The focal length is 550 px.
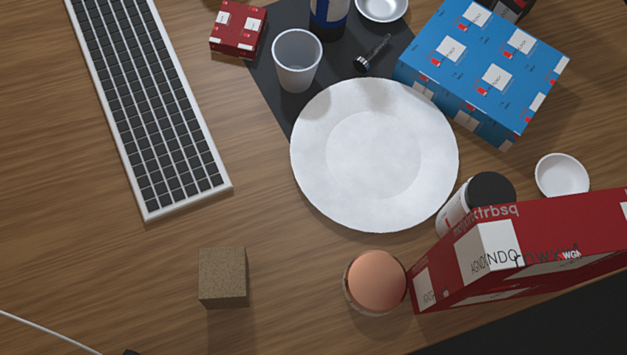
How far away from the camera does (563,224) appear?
491 millimetres

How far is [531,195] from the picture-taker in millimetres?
815

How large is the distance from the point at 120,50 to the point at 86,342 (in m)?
0.433

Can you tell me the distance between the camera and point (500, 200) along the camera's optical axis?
0.654m

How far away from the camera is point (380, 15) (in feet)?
2.999

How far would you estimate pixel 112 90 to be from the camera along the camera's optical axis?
0.820 meters

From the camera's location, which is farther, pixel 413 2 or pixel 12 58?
pixel 413 2

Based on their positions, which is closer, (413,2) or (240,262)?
(240,262)

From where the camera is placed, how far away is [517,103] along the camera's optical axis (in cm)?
80.1

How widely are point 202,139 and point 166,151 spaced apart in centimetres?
5.4

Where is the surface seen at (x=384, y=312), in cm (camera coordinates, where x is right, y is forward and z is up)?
(9.3, 70.8, -17.5)

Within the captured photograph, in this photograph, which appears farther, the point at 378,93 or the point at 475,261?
the point at 378,93

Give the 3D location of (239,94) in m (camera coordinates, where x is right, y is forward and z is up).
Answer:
(-0.116, 0.849, 0.129)

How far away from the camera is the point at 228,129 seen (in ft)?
2.709

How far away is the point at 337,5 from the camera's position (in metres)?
0.808

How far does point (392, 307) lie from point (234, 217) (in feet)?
0.824

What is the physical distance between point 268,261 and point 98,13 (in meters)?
0.483
